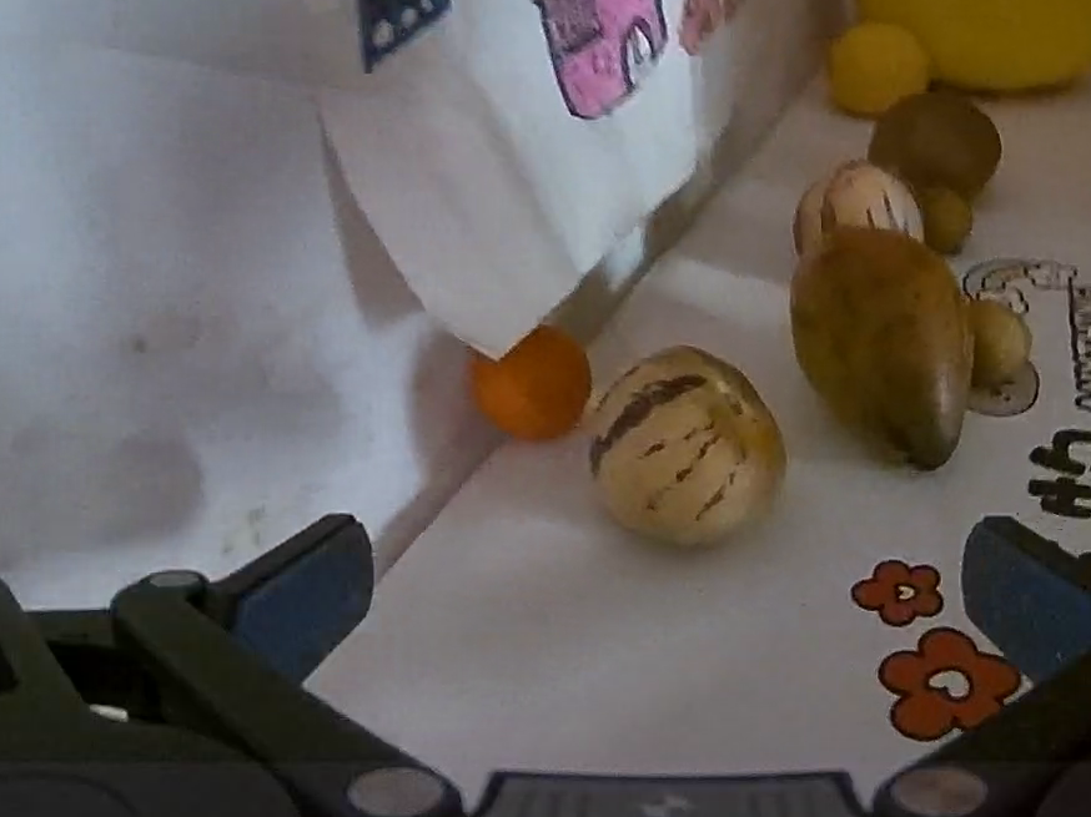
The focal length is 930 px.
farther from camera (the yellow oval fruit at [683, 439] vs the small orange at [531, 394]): small orange
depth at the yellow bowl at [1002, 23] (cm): 51.2
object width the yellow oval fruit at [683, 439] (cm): 4.5
